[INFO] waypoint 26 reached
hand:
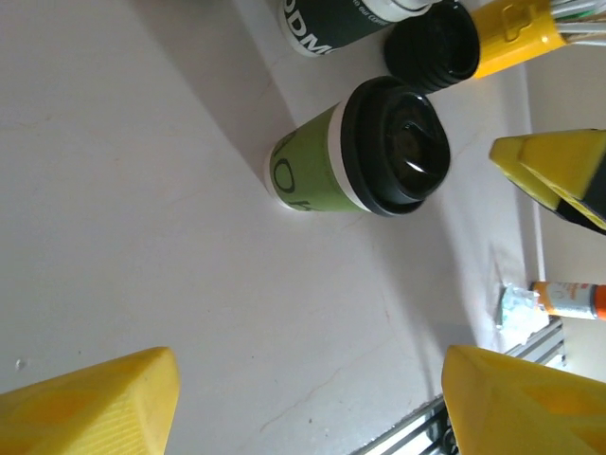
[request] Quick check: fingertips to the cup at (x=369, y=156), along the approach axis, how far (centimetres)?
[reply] 14.4 centimetres
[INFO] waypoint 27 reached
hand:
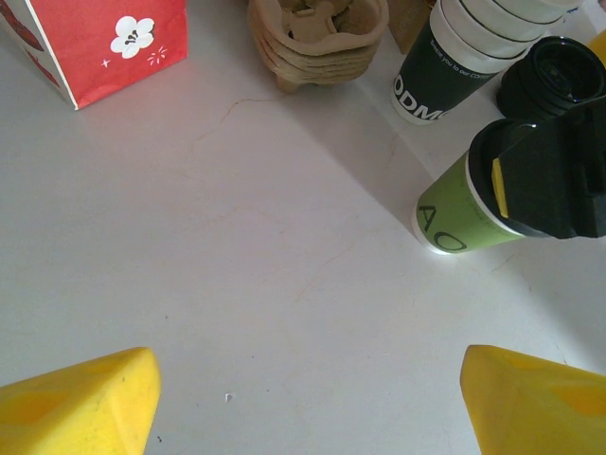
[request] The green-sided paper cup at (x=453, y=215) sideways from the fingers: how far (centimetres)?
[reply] right 10.8 centimetres
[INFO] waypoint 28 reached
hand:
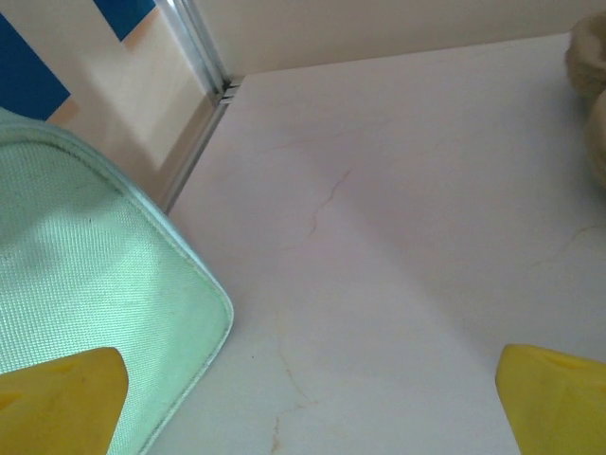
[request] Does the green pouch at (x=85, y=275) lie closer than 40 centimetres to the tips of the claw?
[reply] yes
